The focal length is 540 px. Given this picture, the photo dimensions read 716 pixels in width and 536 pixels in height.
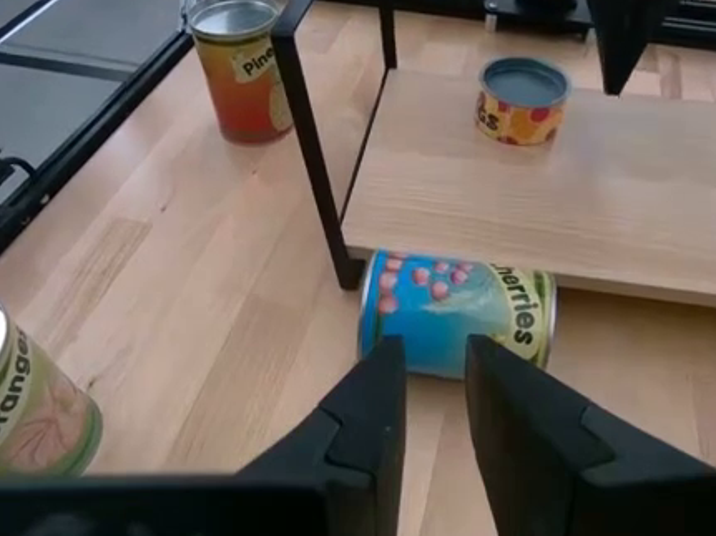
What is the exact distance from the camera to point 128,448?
0.303 metres

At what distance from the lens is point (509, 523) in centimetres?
7.8

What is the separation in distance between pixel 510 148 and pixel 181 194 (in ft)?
0.822

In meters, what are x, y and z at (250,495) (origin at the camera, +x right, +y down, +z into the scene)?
(-0.007, 0.014, 0.034)

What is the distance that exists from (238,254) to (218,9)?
18.4cm

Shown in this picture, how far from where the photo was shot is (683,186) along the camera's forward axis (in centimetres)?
34.9

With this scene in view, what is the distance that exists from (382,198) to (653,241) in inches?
6.71

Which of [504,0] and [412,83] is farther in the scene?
[504,0]

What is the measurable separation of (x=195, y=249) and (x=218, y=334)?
76 mm

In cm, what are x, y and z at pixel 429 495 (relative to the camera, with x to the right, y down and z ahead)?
(3.7, 11.8, 27.7)

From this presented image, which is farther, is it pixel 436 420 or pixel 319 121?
pixel 319 121

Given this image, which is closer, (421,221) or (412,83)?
(421,221)

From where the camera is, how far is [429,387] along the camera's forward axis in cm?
31.6

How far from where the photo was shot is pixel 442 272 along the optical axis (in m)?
0.286

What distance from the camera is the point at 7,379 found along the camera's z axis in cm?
23.9

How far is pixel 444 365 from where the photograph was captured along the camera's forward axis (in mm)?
284

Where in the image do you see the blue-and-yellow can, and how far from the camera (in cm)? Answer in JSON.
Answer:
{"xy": [460, 314], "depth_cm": 27.4}

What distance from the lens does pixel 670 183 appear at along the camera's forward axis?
351 mm
